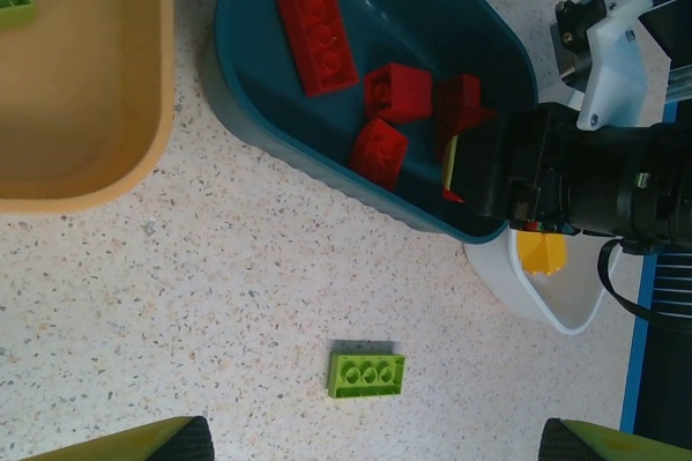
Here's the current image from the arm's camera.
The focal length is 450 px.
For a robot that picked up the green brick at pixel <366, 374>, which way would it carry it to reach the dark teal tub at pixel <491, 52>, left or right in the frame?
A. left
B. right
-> B.
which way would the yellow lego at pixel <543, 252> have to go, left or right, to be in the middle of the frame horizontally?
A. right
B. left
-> B.
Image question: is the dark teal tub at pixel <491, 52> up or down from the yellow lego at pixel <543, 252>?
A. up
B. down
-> A.
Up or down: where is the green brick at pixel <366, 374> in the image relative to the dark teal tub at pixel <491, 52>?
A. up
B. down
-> B.
